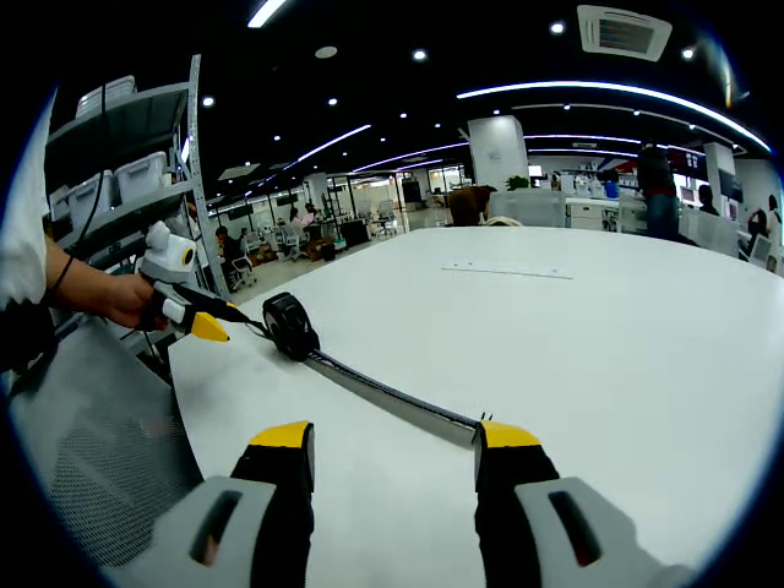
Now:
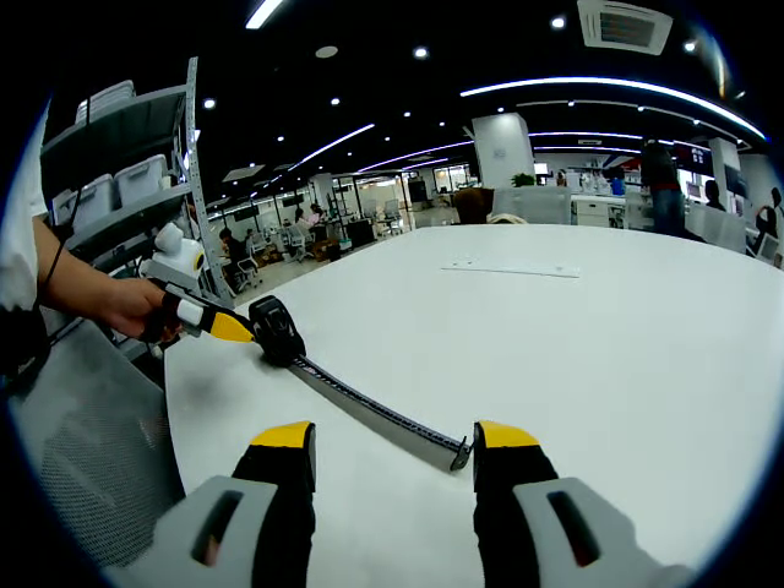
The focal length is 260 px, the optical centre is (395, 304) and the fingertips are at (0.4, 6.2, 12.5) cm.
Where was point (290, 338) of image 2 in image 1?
[305, 334]
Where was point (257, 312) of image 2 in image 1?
[273, 309]
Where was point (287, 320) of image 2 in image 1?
[303, 316]
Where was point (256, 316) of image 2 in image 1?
[272, 312]
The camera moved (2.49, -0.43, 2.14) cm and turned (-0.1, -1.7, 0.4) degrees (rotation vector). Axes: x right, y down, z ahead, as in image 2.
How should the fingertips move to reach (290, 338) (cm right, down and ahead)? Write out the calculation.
Same point in image 1: (305, 334)
Lens distortion: too large to triangulate
Depth ≈ 31.3 cm
Right of the camera ≈ -13.5 cm
Down from the camera ≈ 4.4 cm
Offset = (right, down, depth) - fingertips = (-13.5, 4.4, 31.3) - (0.4, 6.2, 12.5) = (-13.9, -1.8, 18.8) cm
Between the fingers? no
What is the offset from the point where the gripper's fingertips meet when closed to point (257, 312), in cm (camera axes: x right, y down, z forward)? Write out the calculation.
Same point in image 1: (273, 309)
Lens distortion: too large to triangulate
Depth ≈ 30.3 cm
Right of the camera ≈ -17.9 cm
Down from the camera ≈ 1.1 cm
Offset = (right, down, depth) - fingertips = (-17.9, 1.1, 30.3) - (0.4, 6.2, 12.5) = (-18.3, -5.1, 17.8) cm
Between the fingers? no
